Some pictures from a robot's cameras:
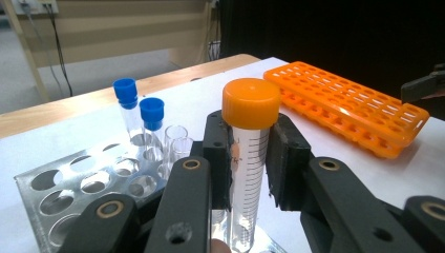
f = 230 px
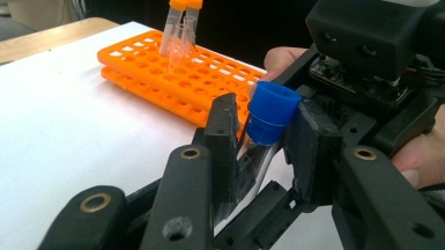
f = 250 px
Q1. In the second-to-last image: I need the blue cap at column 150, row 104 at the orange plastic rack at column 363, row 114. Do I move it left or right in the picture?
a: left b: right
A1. b

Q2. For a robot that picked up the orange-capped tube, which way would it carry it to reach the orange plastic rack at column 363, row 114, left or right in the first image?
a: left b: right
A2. b

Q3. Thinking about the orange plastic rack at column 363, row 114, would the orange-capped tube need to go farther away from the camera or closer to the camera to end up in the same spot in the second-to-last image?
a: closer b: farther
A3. b

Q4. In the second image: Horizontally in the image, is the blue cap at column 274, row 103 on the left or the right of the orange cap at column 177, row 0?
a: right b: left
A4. a

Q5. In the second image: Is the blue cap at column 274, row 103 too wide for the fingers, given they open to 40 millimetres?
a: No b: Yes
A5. a

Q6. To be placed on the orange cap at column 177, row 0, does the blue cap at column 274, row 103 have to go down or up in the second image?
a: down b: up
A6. b

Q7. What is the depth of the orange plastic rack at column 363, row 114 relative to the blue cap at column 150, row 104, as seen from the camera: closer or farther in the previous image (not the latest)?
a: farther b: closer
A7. a

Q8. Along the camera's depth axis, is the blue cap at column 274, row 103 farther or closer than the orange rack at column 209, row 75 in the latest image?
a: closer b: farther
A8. a

